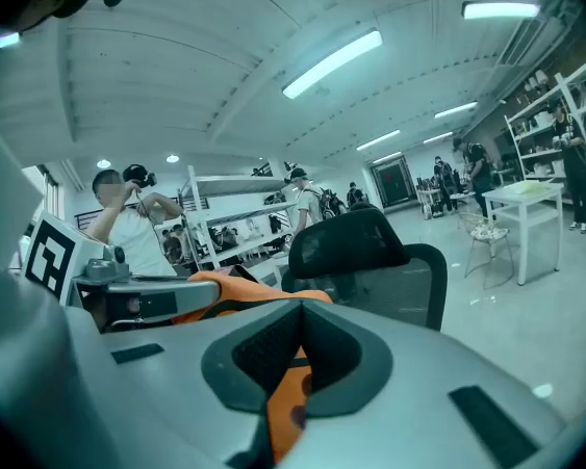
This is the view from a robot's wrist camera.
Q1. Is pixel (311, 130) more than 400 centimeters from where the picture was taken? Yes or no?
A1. no

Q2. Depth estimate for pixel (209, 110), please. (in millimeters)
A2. Around 1735 millimeters.

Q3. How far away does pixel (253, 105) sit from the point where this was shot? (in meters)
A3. Looks like 1.934 meters.

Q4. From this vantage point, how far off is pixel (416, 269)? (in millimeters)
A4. The camera is 369 millimeters from pixel (416, 269).

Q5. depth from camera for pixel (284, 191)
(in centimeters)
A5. It's 328.9 centimeters away.

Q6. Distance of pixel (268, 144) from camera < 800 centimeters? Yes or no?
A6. yes

